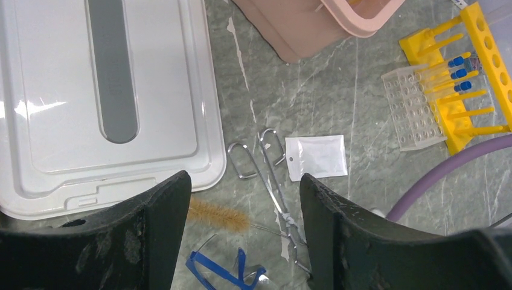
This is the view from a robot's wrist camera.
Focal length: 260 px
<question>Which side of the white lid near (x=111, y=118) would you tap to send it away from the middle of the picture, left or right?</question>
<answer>right</answer>
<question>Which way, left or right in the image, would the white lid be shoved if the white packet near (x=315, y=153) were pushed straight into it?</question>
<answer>left</answer>
